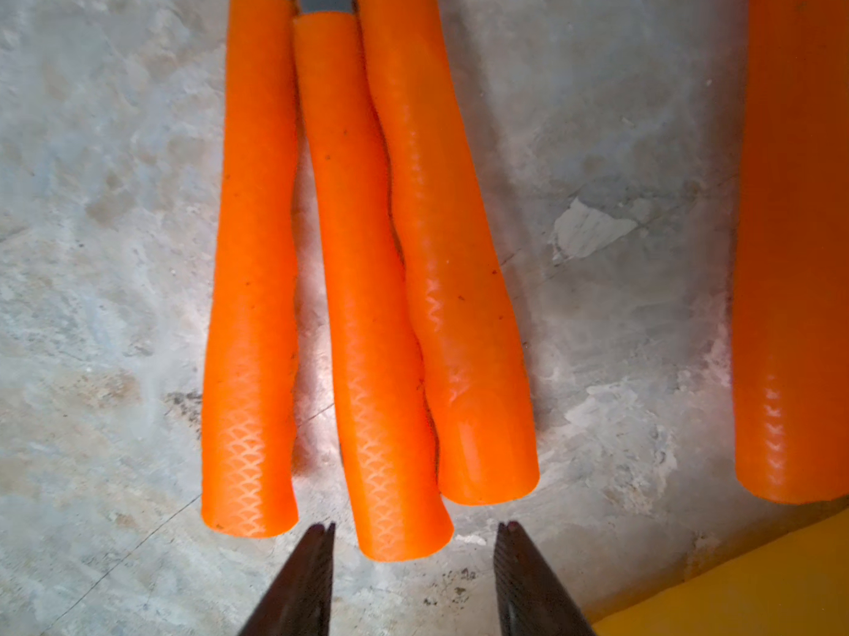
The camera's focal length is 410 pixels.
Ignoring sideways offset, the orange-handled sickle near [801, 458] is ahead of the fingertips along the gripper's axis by 0.017 metres.
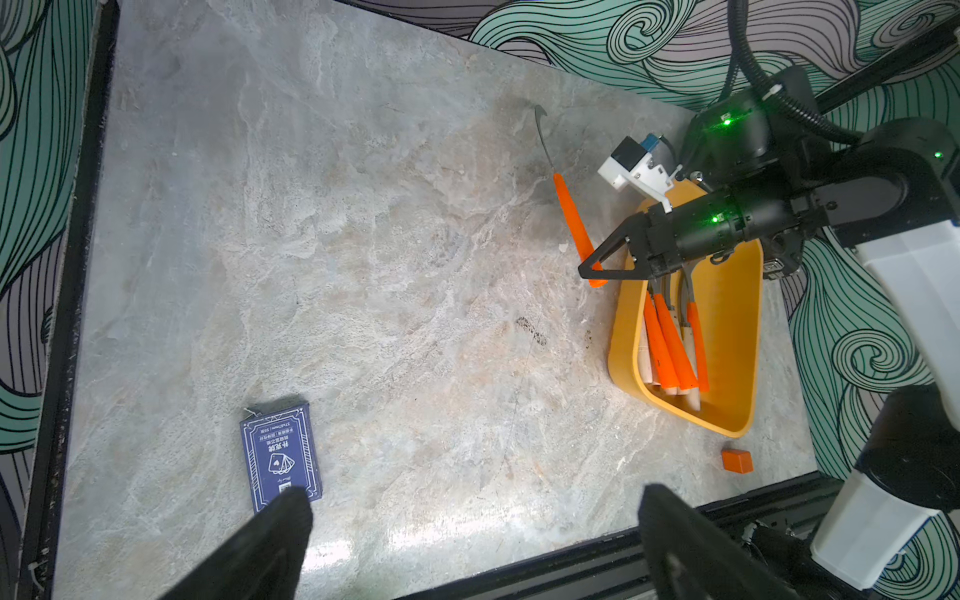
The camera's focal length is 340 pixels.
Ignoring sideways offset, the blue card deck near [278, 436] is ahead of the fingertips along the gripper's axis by 0.185 metres.
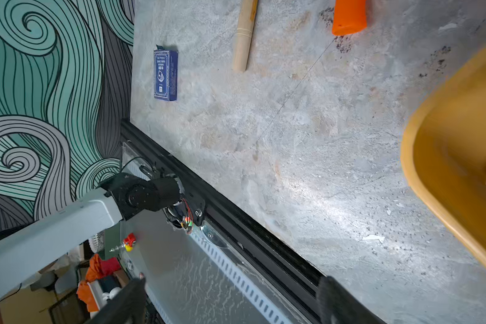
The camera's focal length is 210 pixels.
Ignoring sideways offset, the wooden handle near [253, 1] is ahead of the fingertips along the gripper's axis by 0.282 metres.
